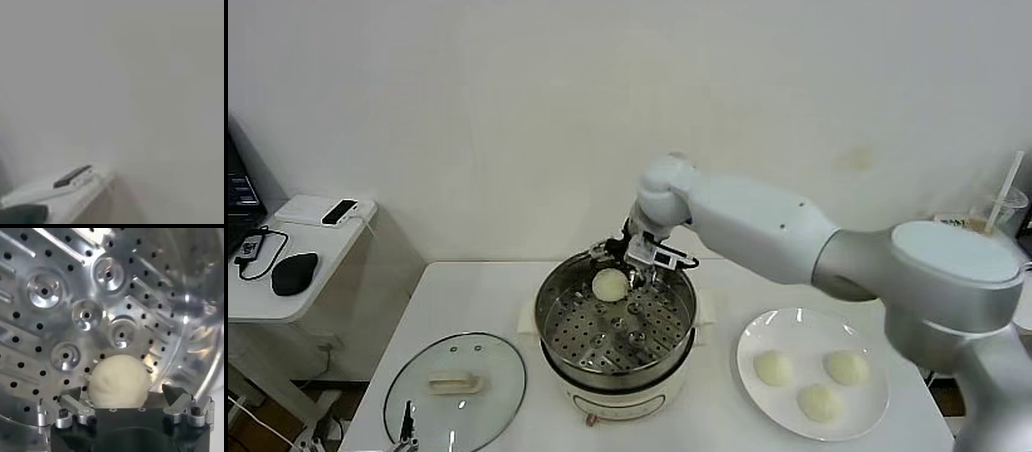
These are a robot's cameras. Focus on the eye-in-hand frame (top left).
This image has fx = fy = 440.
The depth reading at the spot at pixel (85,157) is 831 mm.
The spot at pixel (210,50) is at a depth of 722 mm.
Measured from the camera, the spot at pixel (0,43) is 852 mm away.
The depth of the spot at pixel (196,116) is 746 mm.
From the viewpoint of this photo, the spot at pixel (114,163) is 813 mm away.
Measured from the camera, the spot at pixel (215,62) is 721 mm away.
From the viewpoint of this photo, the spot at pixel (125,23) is 764 mm away.
